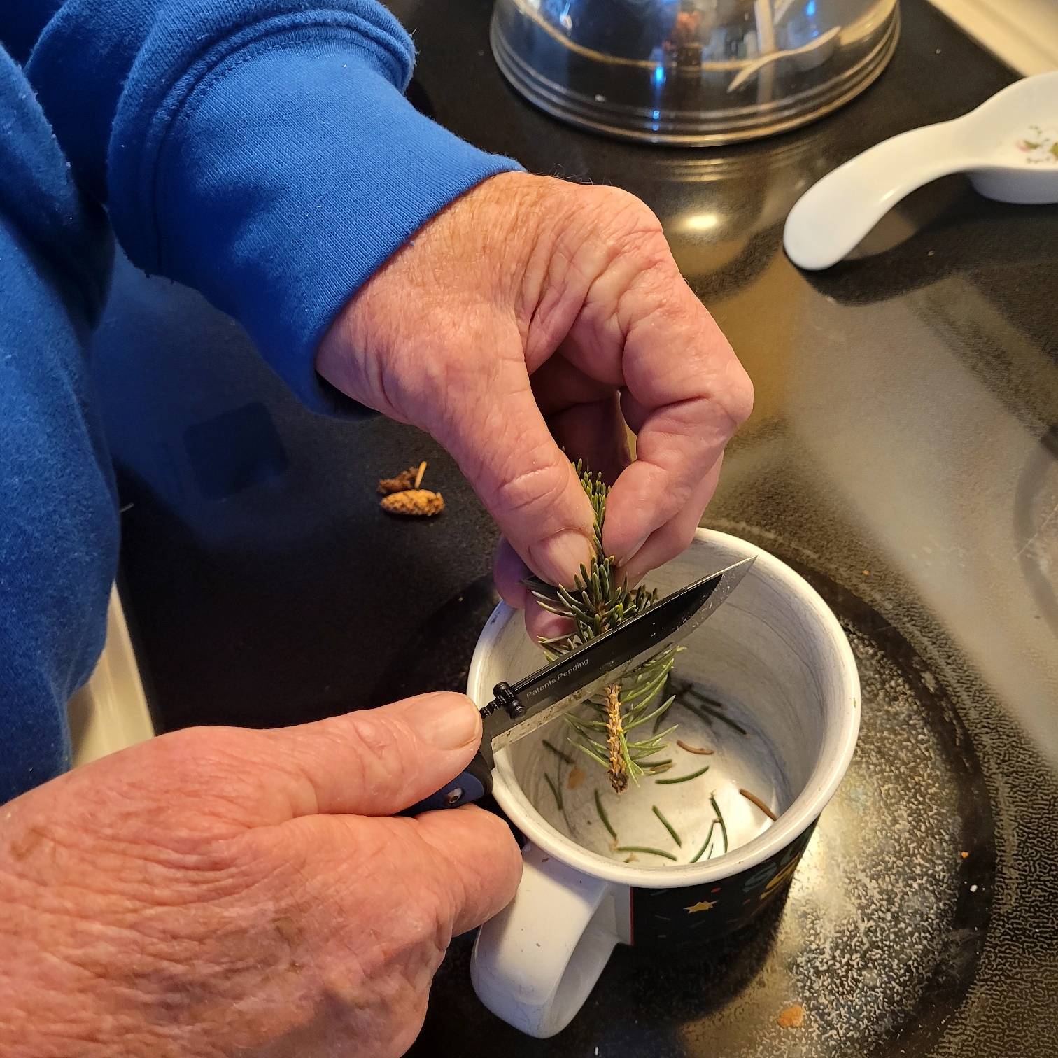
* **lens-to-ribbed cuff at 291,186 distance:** 12 inches
